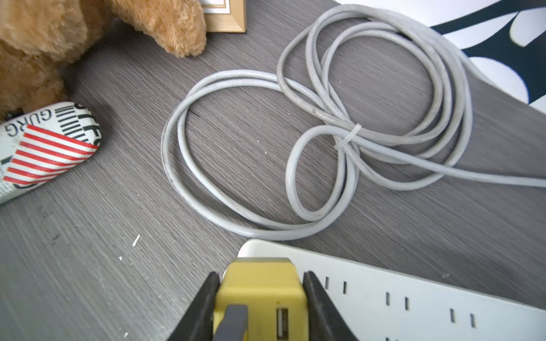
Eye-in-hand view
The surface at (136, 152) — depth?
19.5 cm.
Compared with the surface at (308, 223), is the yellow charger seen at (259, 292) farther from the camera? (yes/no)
No.
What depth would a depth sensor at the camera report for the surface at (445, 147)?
19.3 cm.
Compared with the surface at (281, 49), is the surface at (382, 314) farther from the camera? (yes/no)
No.
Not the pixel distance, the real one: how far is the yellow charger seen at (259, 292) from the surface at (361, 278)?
9.8 cm.
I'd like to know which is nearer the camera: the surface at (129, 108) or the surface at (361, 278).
The surface at (361, 278).
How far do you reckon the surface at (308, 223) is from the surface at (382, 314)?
7.2 cm.
